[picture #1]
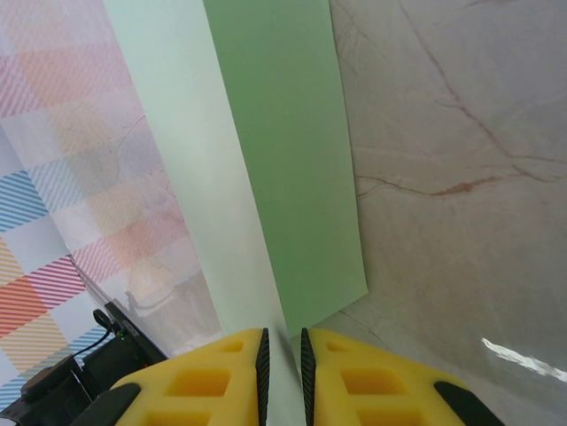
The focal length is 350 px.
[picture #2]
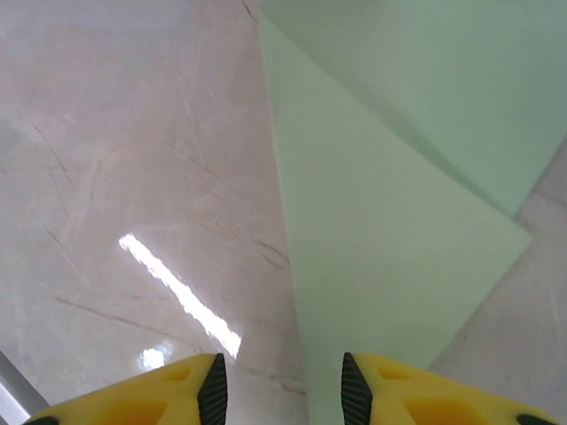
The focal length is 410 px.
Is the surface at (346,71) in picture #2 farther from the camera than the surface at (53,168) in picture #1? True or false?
False
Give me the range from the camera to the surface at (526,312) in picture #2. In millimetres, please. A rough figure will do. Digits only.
117
